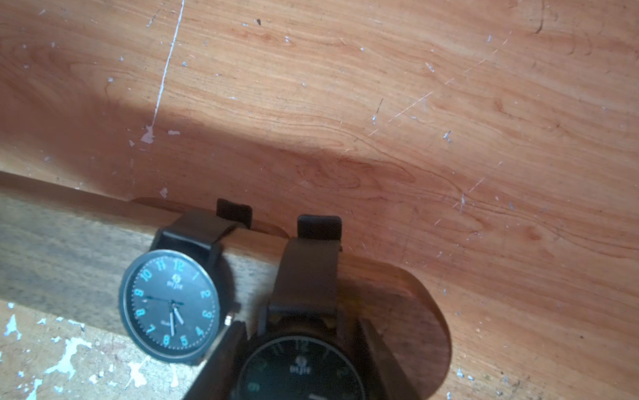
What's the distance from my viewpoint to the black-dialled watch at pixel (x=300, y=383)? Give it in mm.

82 mm

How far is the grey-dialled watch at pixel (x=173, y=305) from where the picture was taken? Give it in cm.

9.7 cm

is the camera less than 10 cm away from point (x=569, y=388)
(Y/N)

N

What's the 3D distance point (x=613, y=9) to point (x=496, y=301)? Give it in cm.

24.0 cm

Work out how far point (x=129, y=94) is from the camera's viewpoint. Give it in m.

0.224 m

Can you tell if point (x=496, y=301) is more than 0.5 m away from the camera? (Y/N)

N

